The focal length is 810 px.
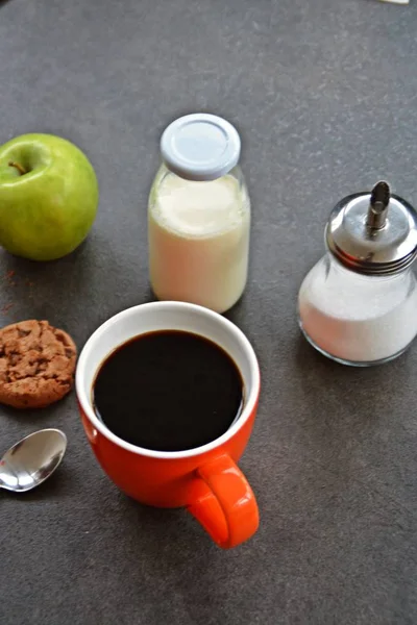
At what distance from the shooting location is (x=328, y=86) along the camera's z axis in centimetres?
99

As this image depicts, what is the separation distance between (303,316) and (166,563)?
10.4 inches

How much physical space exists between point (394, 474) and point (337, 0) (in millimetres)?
660

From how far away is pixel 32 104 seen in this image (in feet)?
3.15

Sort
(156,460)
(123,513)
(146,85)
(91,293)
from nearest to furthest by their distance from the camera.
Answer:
(156,460) → (123,513) → (91,293) → (146,85)

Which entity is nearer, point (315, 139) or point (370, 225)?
point (370, 225)

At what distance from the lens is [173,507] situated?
2.22 ft

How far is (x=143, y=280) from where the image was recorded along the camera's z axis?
2.73 ft

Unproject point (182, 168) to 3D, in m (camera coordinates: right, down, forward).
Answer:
(-0.02, -0.12, 0.67)

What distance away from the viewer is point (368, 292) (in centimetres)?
73

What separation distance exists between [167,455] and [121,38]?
635mm

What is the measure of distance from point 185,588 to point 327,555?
12 cm

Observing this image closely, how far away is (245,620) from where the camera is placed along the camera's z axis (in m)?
0.63

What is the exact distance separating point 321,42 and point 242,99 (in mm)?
150

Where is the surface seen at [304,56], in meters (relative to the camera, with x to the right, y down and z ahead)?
(0.12, -0.32, 1.01)

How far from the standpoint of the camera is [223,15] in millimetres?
1045

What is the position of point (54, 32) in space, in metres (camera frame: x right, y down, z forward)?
(-0.19, -0.35, 1.02)

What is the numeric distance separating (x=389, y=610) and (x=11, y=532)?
31 centimetres

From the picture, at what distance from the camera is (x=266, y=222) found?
87 centimetres

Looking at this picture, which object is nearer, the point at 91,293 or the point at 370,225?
the point at 370,225

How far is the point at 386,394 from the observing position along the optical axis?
2.49 ft

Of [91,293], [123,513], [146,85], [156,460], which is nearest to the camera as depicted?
[156,460]
